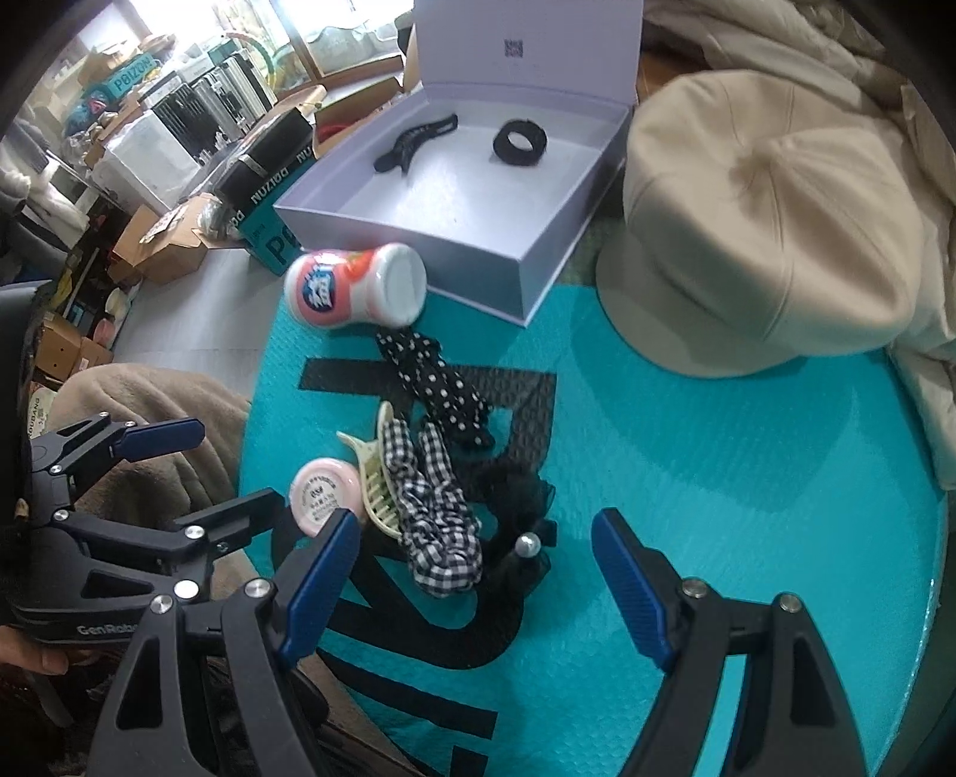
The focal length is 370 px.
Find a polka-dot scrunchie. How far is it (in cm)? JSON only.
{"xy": [437, 383], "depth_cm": 19.9}
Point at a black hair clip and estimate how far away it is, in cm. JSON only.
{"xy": [416, 144], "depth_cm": 28.5}
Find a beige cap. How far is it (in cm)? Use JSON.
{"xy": [771, 239], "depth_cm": 11.3}
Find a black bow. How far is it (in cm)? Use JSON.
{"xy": [520, 526], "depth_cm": 16.9}
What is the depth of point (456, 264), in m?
0.195
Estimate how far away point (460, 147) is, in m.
0.289
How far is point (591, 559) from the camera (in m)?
0.174
